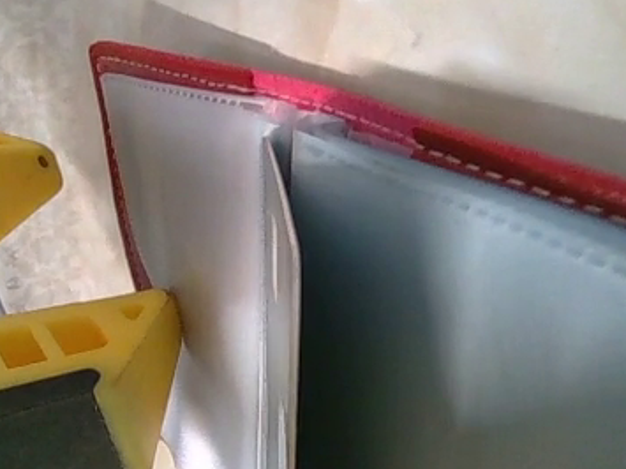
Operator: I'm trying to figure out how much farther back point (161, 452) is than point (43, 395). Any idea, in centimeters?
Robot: About 9.0 centimetres
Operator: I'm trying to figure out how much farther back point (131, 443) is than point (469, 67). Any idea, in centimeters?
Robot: About 5.3 centimetres
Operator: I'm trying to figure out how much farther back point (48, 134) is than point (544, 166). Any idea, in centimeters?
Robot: About 19.7 centimetres
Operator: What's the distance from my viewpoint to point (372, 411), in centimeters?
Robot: About 9.5 centimetres
